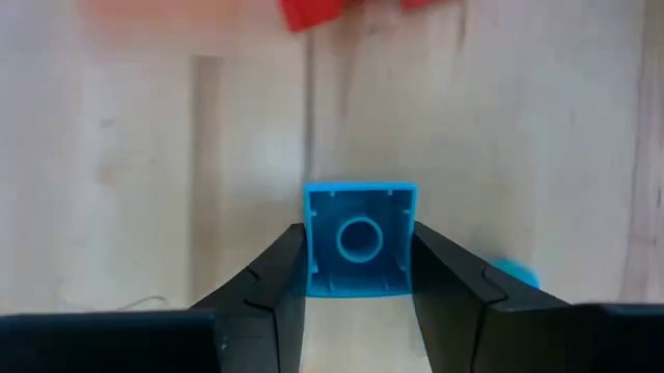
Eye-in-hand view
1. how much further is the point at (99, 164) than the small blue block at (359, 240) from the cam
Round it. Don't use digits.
Three centimetres.
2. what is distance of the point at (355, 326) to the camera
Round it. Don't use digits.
Thirteen centimetres.
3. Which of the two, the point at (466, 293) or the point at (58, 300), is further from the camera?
The point at (58, 300).
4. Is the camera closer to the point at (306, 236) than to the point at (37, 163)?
Yes.
